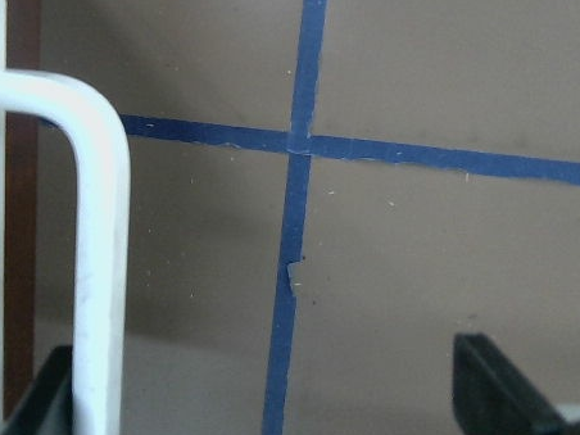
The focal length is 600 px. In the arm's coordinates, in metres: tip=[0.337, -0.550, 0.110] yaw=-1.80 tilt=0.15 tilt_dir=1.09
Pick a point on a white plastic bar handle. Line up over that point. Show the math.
White plastic bar handle: at (99, 249)
Spot straight below the gripper: (286, 244)
Offset right in the image ≈ -0.030 m
Offset up in the image ≈ 0.038 m
Image right, in the arm's axes = (cos(yaw), sin(yaw)) = (cos(-1.80), sin(-1.80)) = (-0.227, -0.974)
Image up, in the arm's axes = (-sin(yaw), cos(yaw)) = (0.974, -0.227)
Move = offset right * image right + offset up * image up = -0.030 * (-0.227, -0.974) + 0.038 * (0.974, -0.227) = (0.044, 0.021) m
Target = tip + move = (0.337, -0.550) + (0.044, 0.021) = (0.381, -0.529) m
Distance to move = sqrt(0.044^2 + 0.021^2) = 0.049 m
Already lined up (within 0.02 m)? 0.049 >= 0.02, so no
